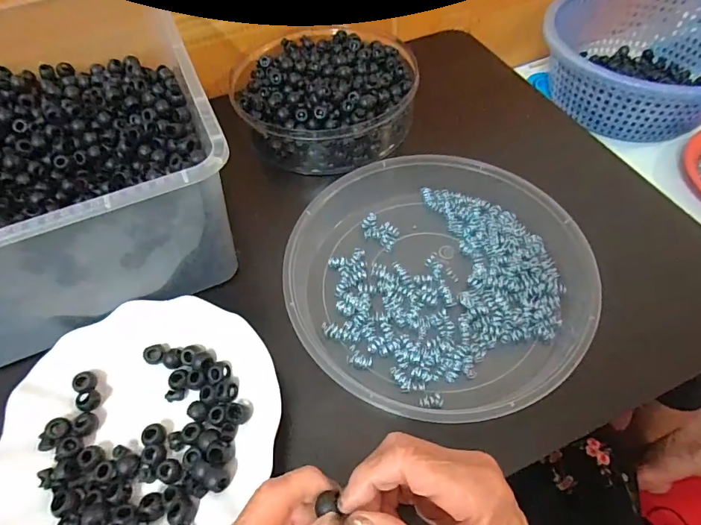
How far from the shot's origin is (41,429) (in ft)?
0.951

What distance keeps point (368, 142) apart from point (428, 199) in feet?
0.281

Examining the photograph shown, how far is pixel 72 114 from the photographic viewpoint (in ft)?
1.301

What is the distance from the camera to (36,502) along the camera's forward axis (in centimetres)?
26.5

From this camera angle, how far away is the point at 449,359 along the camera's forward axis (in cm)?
31.4

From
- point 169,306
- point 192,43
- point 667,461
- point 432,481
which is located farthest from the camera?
point 667,461

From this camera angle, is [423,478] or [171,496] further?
[171,496]

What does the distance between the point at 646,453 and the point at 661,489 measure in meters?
0.128

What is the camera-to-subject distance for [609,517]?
0.433 meters

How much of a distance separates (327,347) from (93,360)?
0.175 m

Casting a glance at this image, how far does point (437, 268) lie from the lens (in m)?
0.361

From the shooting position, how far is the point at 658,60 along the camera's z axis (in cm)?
68.2

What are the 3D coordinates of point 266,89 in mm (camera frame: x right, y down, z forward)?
(-90, -187, 459)

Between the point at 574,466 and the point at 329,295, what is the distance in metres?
0.343

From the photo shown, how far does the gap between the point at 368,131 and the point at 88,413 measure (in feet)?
1.099

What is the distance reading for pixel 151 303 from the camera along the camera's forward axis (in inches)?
13.15

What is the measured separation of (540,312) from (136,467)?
0.307 m

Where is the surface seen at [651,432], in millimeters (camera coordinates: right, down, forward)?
(537, 304, 760)

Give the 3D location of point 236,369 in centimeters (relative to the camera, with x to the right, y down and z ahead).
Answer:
(-8.4, 7.9, 31.4)

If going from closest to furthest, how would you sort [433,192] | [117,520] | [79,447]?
[117,520], [79,447], [433,192]

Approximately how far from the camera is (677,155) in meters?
0.566

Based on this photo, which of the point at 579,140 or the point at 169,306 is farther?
the point at 579,140
